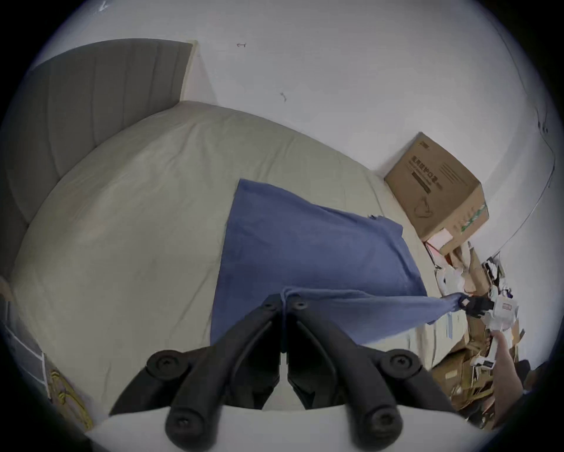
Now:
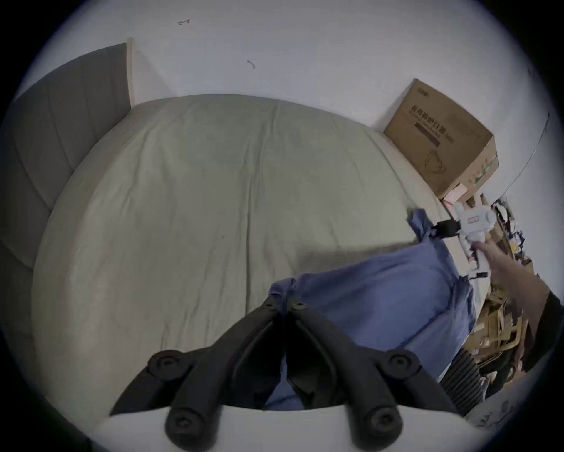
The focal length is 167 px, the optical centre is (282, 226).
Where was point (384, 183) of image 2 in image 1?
[366, 211]
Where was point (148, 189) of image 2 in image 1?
[189, 161]
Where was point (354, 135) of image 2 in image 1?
[352, 173]
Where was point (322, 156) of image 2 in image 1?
[319, 179]
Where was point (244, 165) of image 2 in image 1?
[260, 168]
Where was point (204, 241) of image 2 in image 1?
[222, 201]
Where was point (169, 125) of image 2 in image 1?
[210, 125]
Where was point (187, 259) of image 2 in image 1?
[206, 207]
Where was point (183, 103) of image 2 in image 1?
[223, 112]
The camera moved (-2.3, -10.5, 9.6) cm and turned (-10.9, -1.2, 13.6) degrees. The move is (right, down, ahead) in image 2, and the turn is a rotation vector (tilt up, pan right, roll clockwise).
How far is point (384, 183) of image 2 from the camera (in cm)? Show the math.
Match in image 1: (366, 211)
Lens distortion: too large to triangulate
Depth by eye ~ 45.0 cm
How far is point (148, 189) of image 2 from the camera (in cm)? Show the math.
Match in image 1: (189, 161)
Lens distortion: too large to triangulate
Depth by eye ~ 24.1 cm
